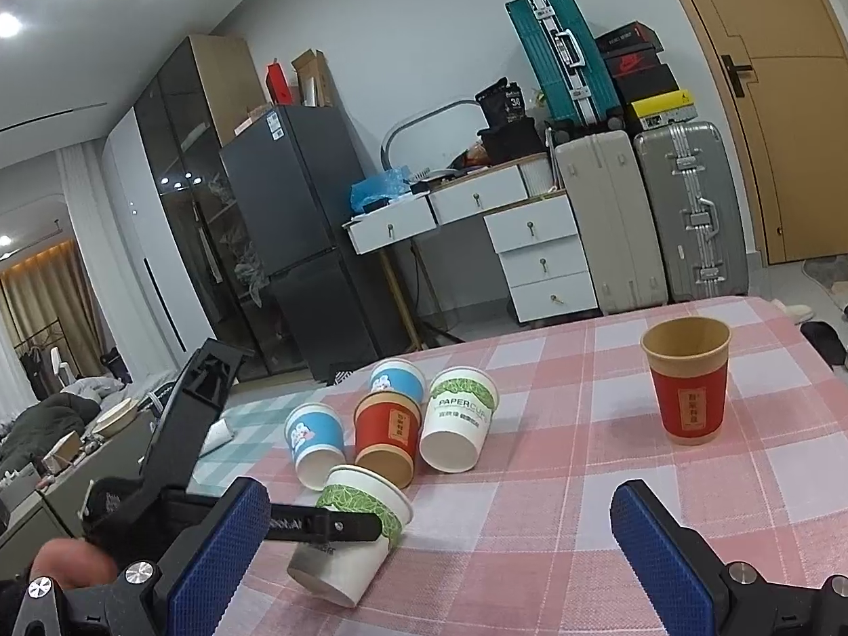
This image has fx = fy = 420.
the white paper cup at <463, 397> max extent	10.5 centimetres
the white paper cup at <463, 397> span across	6.0 centimetres
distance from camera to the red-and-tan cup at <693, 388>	26.1 centimetres
